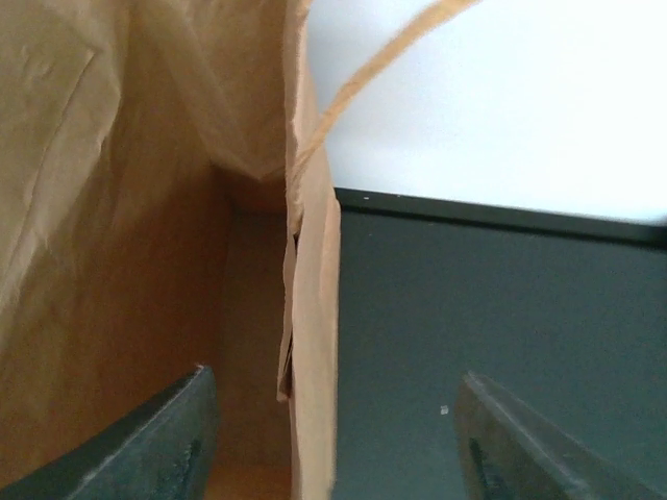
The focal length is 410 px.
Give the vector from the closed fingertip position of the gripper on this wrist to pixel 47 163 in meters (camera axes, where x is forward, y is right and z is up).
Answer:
(0.080, -0.126, 0.072)

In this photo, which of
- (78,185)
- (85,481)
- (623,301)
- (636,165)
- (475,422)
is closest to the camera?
(85,481)

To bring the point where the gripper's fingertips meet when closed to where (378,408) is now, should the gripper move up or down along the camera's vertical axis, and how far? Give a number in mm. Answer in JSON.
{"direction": "down", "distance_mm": 108}

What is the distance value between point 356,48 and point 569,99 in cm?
15.2

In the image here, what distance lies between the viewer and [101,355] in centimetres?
22.4

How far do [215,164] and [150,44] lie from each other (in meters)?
0.121

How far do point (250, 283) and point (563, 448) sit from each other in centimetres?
36.9

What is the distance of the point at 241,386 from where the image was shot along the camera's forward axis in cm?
37.6

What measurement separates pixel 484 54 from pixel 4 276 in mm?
282

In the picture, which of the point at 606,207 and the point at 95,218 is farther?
the point at 606,207

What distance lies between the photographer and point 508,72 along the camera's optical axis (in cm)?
26.8

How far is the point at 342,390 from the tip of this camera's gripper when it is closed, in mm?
296

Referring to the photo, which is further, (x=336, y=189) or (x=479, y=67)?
(x=336, y=189)

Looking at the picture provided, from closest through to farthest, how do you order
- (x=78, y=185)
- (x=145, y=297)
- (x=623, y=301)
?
(x=78, y=185), (x=145, y=297), (x=623, y=301)

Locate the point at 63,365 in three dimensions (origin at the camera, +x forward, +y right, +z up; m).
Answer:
(0.195, -0.132, -0.054)

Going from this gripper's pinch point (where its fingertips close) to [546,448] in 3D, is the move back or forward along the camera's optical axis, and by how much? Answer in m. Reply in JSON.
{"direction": "back", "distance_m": 0.037}

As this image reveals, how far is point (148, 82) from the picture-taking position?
8.99 inches

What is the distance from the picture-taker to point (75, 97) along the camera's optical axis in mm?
185

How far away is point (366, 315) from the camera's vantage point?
0.401 meters

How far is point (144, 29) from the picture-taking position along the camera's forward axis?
210 mm

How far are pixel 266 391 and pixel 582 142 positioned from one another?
34.0cm

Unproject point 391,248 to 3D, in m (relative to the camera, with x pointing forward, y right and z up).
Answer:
(0.425, 0.058, 0.005)

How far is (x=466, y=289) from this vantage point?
0.403 m

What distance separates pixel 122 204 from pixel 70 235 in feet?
0.137

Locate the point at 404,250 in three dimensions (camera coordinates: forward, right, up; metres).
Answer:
(0.423, 0.072, 0.002)

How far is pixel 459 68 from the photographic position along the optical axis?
27.2 centimetres

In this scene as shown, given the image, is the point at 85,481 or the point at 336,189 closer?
the point at 85,481
